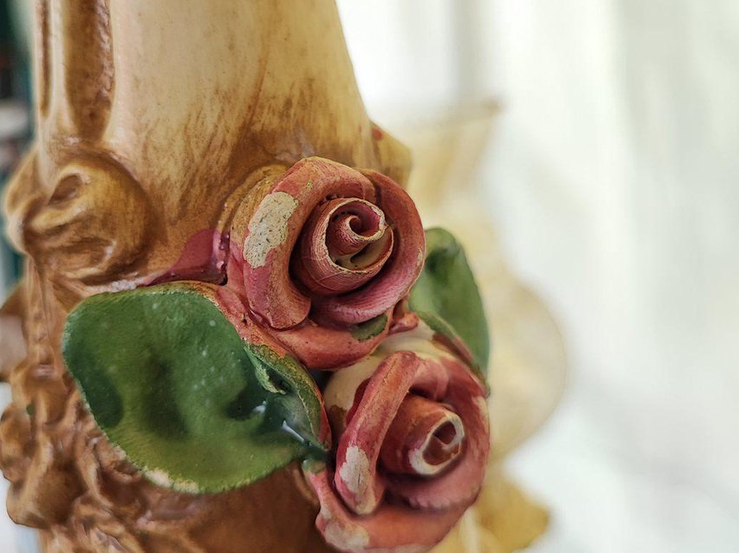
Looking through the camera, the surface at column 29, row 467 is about 268 mm away.
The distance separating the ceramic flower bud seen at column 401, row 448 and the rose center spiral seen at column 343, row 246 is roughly 38 mm.
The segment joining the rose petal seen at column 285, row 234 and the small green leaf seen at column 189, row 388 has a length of 34 mm.
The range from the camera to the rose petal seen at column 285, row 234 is 238 mm.
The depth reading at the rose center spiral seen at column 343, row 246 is 240 mm.
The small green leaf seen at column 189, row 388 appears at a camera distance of 252 mm.
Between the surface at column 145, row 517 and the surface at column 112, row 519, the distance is 7 mm.
